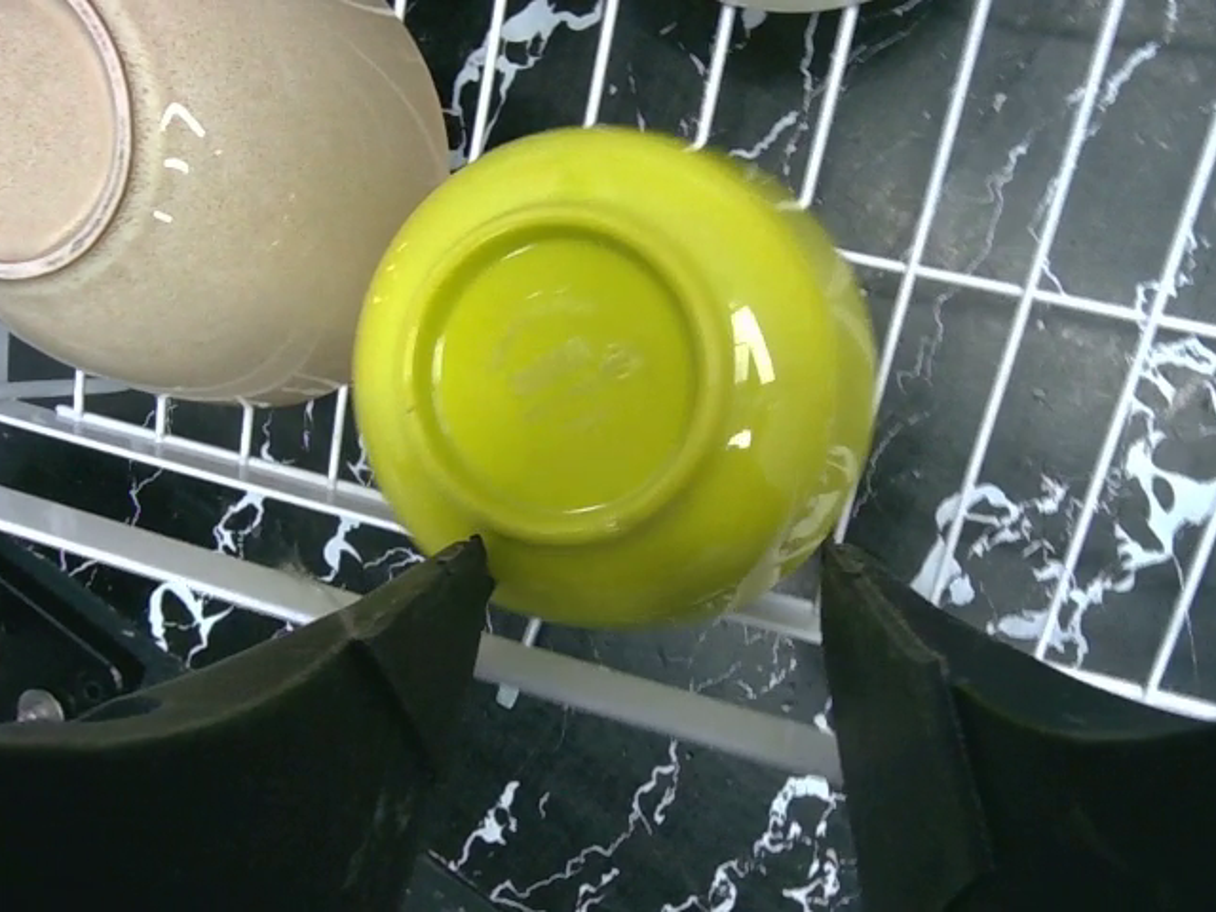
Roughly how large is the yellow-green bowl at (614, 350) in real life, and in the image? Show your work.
Real size ≈ 9.6 cm
Edges: (356, 378), (871, 378)
Apparent size = 871 - 356 = 515 px
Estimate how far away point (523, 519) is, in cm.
14.3
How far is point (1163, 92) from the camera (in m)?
0.205
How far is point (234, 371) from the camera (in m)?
0.185
